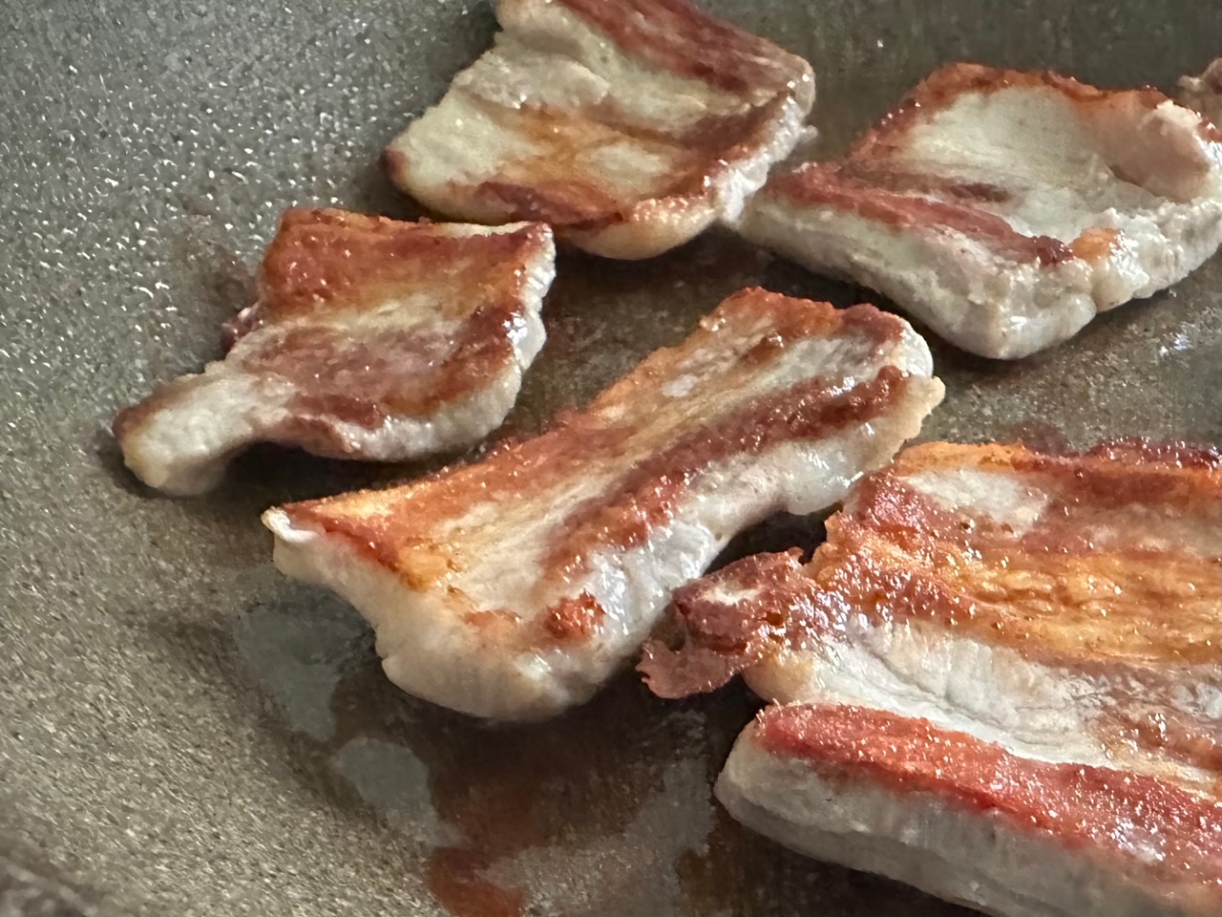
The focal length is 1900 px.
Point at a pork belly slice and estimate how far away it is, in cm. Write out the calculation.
Pixel: (611, 505)
Edges: (376, 628), (924, 344)
Size in the image = √((924 - 376)² + (628 - 344)²) = 617 px
Physical size ≈ 6.3 cm
Distance from the camera = focal length × physical size / size in the image = 1900 × 6.3 / 617 = 19.4 cm
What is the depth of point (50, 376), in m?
0.205
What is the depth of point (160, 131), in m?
0.230
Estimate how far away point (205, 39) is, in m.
0.238
